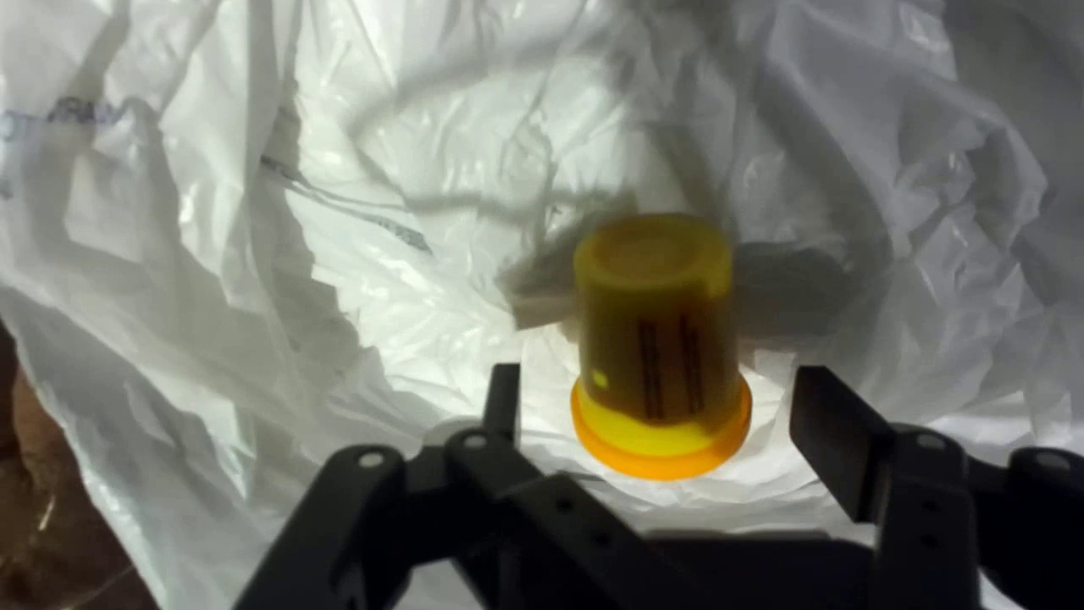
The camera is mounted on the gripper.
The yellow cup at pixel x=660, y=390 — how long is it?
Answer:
6.9 centimeters.
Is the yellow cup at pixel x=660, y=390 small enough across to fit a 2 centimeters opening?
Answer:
No.
